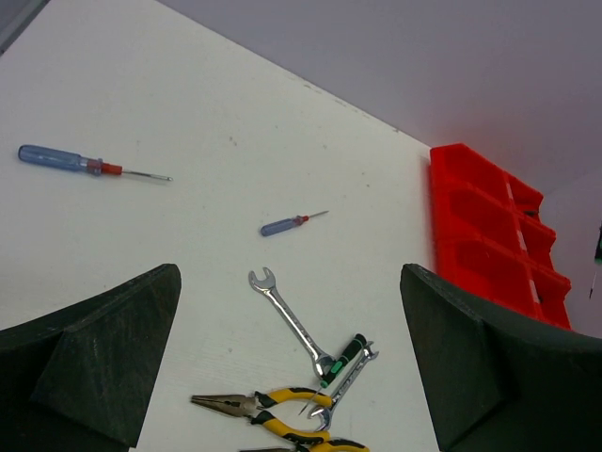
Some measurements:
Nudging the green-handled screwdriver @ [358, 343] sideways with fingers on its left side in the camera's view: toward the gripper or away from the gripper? Away from the gripper.
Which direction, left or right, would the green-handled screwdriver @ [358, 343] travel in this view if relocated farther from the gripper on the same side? Right.
